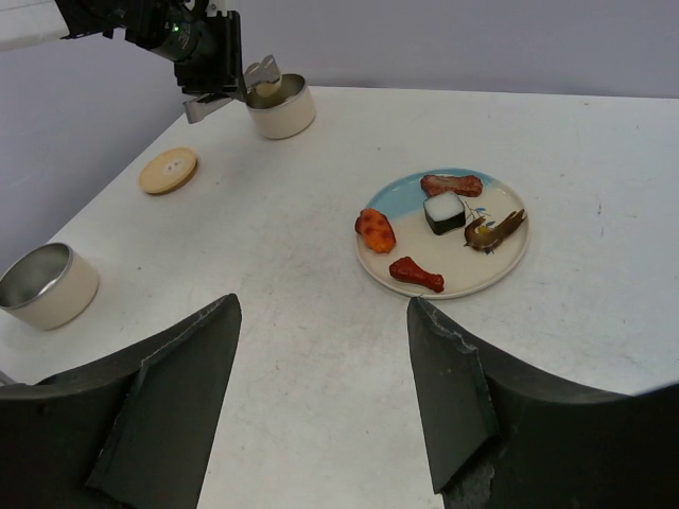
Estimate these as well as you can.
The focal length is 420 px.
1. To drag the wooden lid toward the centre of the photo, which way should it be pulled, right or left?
Right
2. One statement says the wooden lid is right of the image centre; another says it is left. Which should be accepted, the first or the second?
The second
